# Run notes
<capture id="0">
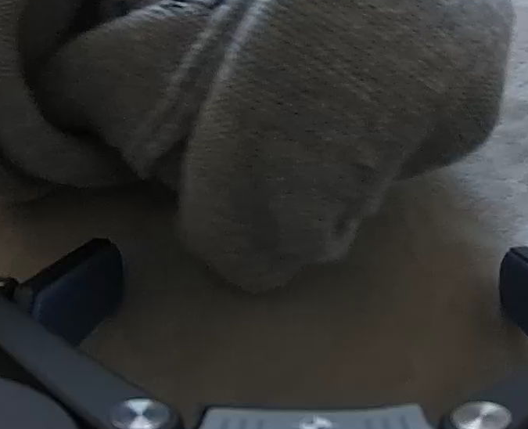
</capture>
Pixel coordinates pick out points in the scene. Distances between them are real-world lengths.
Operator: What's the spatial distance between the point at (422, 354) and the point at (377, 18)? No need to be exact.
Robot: ~3 in
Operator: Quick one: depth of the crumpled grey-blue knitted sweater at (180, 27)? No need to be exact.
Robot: ~4 in
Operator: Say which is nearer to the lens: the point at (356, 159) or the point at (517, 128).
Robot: the point at (356, 159)
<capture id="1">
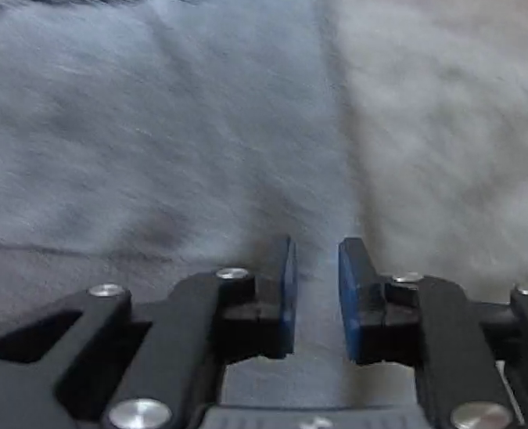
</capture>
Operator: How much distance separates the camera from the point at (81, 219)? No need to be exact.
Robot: ~9 in
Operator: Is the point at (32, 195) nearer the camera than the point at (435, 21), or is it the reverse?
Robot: the point at (32, 195)
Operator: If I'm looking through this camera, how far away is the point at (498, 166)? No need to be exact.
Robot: ~10 in
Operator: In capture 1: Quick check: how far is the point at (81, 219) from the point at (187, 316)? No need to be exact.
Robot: ~6 in
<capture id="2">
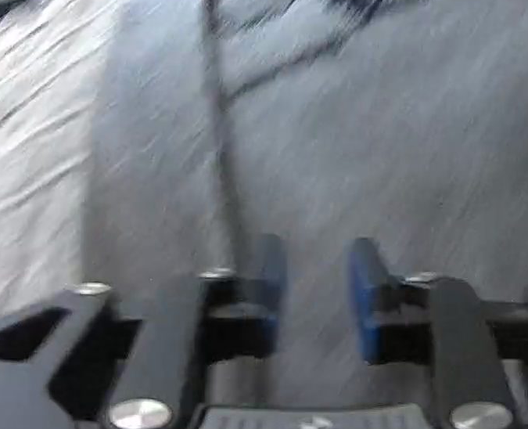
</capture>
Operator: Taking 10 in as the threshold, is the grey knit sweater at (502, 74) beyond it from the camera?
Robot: no
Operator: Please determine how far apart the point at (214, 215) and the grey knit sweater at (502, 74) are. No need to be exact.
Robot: ~5 in
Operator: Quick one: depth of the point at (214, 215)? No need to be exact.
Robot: ~9 in
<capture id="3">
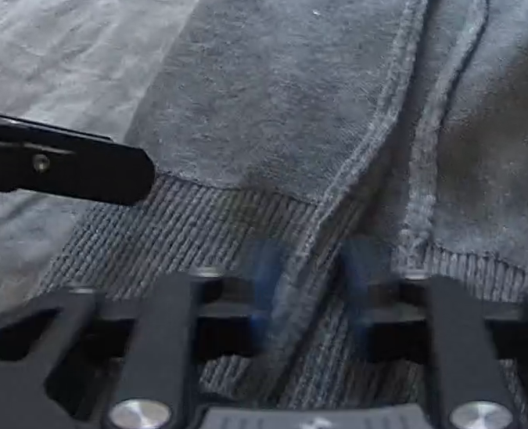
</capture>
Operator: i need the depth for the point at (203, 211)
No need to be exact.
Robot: ~7 in
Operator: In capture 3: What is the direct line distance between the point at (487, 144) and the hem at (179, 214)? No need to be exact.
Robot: ~4 in
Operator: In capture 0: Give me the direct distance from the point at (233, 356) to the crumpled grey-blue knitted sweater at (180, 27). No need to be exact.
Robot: ~3 in
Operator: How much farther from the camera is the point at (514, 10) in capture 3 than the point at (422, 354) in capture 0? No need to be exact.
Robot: 2 in
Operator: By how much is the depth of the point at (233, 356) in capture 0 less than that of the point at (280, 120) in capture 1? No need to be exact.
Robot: 5 in
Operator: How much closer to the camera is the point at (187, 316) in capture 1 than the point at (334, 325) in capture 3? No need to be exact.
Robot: 2 in
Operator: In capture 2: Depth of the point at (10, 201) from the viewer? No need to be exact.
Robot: ~15 in
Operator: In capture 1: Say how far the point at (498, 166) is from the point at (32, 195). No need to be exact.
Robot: ~8 in
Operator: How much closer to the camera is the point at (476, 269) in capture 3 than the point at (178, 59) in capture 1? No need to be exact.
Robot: 5 in
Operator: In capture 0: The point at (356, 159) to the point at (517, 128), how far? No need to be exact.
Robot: ~4 in
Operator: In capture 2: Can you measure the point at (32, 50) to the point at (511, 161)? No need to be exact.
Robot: ~19 in
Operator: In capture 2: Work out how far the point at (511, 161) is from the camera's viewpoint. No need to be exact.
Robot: ~7 in
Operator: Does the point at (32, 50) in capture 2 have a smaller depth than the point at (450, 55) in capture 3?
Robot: no
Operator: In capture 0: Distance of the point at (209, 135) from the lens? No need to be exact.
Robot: ~4 in
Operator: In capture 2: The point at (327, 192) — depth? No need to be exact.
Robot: ~8 in
